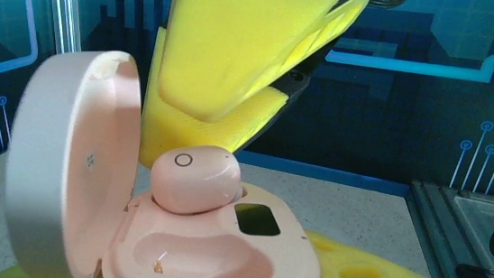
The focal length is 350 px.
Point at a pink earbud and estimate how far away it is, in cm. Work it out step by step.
Location: (192, 179)
Edge pixels: (151, 184), (239, 175)
Apparent size = sqrt((239 - 151)^2 + (184 - 175)^2) = 88 px
True size: about 2.0 cm
Distance = focal length * true size / apparent size = 350 * 2.0 / 88 = 8.0 cm
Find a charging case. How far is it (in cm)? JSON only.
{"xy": [214, 266], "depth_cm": 6.3}
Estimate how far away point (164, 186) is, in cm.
7.6
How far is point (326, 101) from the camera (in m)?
0.640
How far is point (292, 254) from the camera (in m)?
0.061
